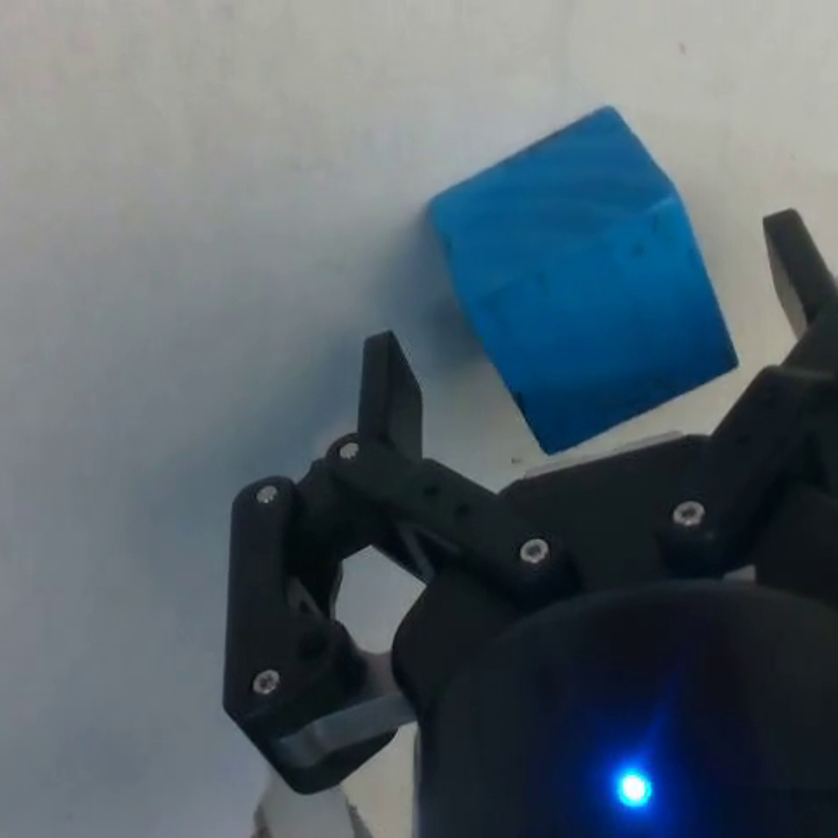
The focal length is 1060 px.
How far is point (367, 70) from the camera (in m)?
0.234
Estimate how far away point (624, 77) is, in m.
0.246
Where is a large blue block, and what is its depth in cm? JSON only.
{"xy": [585, 276], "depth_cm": 22.6}
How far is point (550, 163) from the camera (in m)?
0.245
